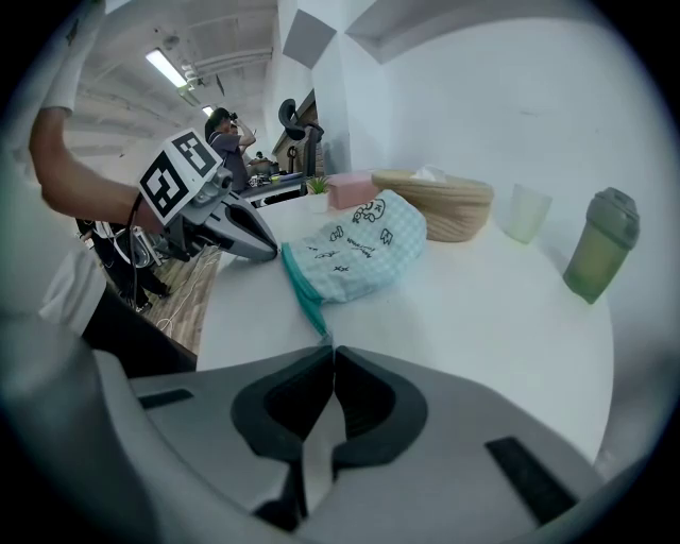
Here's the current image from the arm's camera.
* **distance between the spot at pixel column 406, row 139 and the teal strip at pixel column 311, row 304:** 74.7 cm
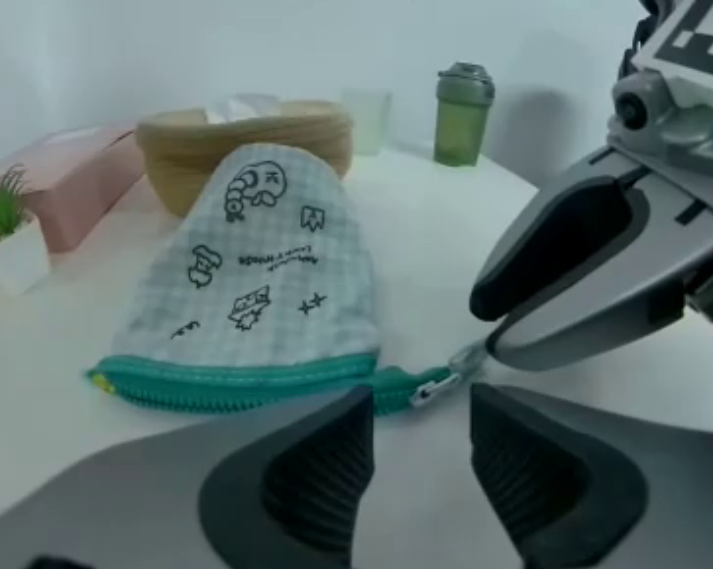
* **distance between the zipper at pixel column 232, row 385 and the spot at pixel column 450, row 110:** 42.1 cm
